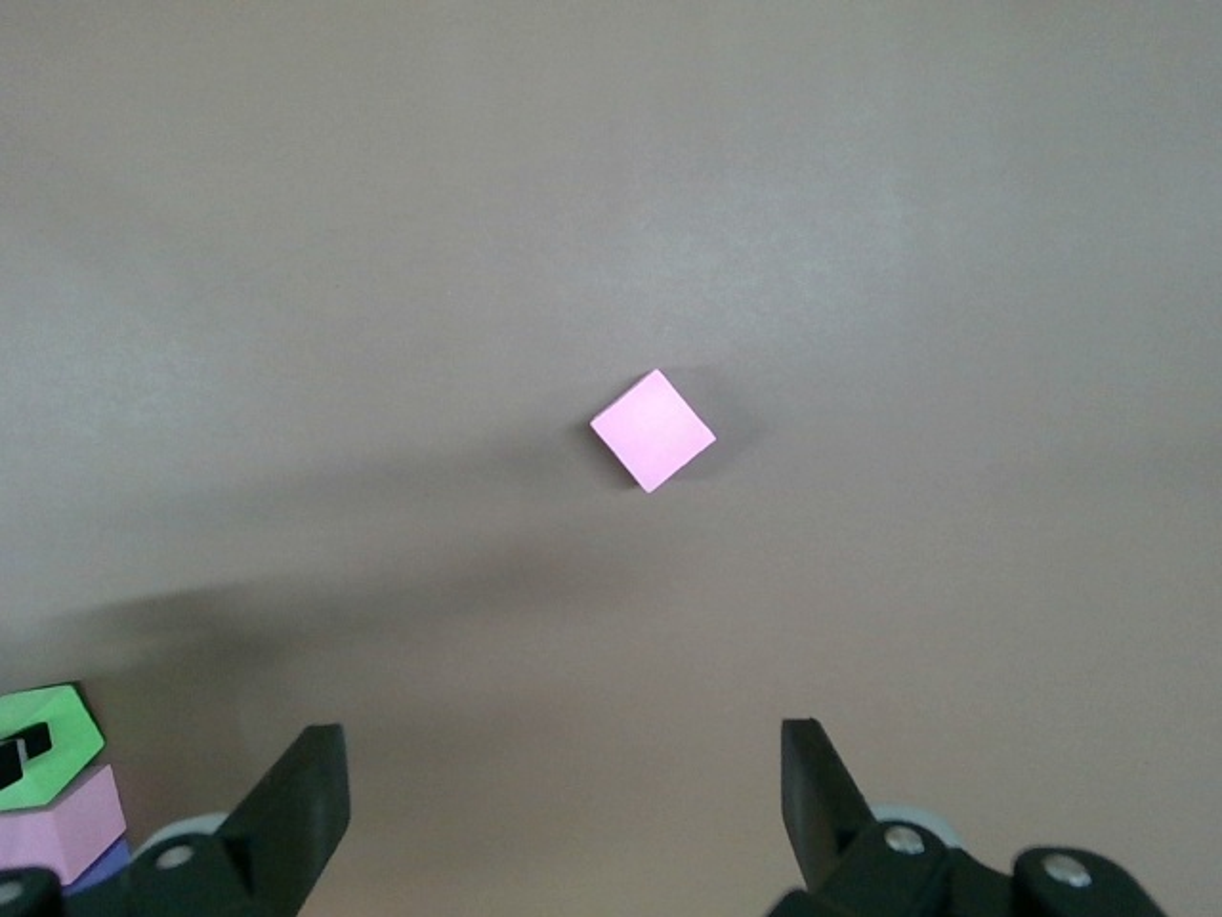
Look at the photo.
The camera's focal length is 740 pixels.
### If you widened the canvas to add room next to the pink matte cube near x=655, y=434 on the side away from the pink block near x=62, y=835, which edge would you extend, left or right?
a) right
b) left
a

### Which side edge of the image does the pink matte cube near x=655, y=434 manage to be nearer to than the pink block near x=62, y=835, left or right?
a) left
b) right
b

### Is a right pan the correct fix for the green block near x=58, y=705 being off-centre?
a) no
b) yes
a

